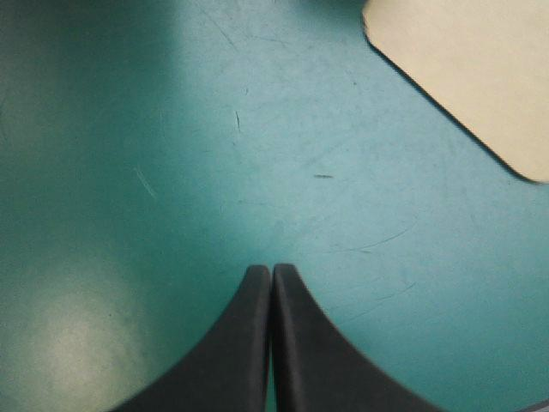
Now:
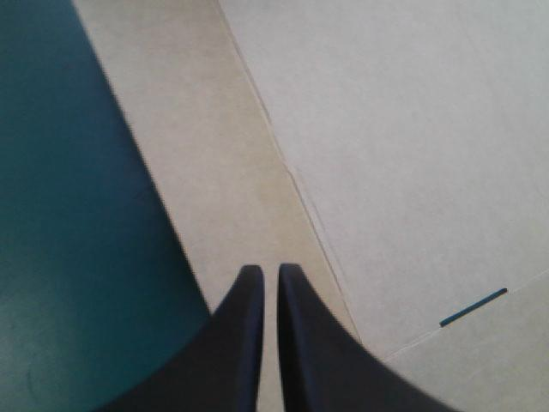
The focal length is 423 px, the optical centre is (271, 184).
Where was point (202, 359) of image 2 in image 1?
on the gripper
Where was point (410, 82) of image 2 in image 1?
out of view
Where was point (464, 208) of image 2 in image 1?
out of view
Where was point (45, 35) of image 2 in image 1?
out of view
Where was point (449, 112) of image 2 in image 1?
out of view
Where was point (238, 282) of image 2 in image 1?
on the gripper
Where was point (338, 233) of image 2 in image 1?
out of view
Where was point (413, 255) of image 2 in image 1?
out of view
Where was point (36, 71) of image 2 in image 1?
out of view
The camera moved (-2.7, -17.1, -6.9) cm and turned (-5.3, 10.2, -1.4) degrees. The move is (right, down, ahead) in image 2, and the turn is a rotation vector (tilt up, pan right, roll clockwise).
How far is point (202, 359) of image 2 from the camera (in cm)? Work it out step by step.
Same point in image 1: it moves with the camera, so can't triangulate
Estimated depth: about 7.2 cm
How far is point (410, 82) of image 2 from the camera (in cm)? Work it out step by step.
Same point in image 1: out of view, so can't triangulate
Estimated depth: about 31.5 cm
